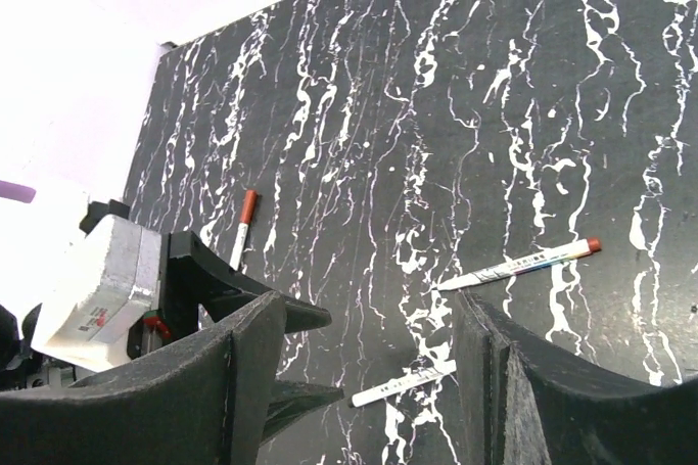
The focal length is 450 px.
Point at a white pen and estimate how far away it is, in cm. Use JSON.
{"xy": [582, 247], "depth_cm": 31.6}
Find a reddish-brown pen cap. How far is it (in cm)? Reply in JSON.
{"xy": [251, 196], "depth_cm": 53.3}
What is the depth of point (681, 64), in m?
0.319
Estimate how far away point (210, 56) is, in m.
0.697
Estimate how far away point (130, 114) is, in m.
0.763
